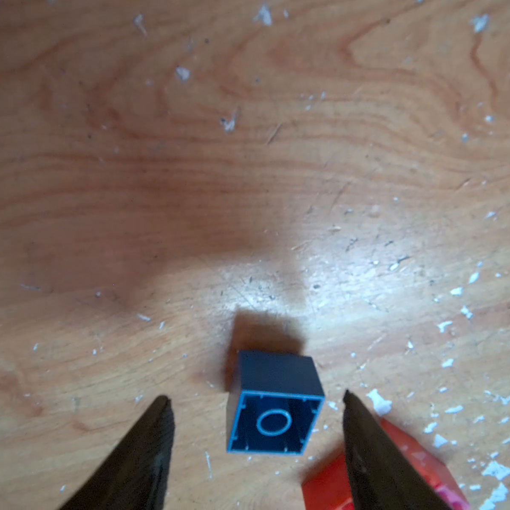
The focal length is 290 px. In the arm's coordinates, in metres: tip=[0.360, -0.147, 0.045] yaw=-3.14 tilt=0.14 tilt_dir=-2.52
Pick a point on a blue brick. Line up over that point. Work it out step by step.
Blue brick: at (275, 397)
Spot straight below the gripper: (249, 379)
Gap right in the image ≈ 0.009 m
Gap up in the image ≈ -0.009 m
Image right, in the arm's axes = (cos(yaw), sin(yaw)) = (cos(-3.14), sin(-3.14)) = (-1.000, -0.002)
Image up, in the arm's axes = (-sin(yaw), cos(yaw)) = (0.002, -1.000)
Move = gap right × image right + gap up × image up = 0.009 × (-1.000, -0.002) + (-0.009) × (0.002, -1.000) = (-0.009, 0.009) m
Goal = tip + move = (0.360, -0.147) + (-0.009, 0.009) = (0.351, -0.138) m
Length of the move = √((-0.009)² + 0.009²) = 0.013 m
Already lined up (within 0.02 m)? 0.013 < 0.02, so yes
